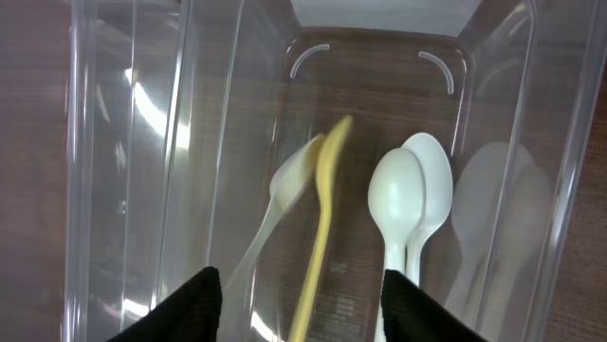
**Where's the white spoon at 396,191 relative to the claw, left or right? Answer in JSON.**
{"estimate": "right"}

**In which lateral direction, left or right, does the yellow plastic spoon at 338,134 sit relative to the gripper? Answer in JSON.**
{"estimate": "right"}

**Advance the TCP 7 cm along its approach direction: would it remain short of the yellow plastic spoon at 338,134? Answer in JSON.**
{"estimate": true}

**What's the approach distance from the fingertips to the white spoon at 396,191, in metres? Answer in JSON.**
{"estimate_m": 0.095}

